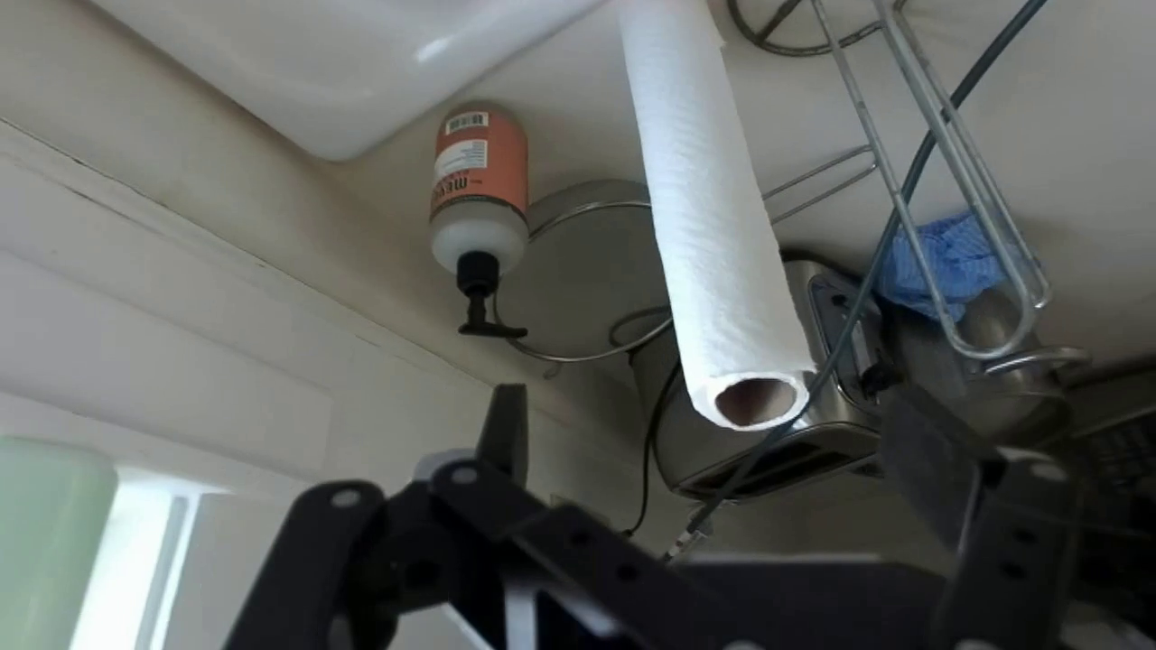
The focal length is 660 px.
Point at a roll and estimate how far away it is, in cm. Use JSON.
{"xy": [744, 353], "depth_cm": 26.5}
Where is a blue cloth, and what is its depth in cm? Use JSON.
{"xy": [964, 264], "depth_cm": 59.4}
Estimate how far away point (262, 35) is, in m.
0.408
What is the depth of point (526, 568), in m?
0.091
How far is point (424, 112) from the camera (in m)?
0.467
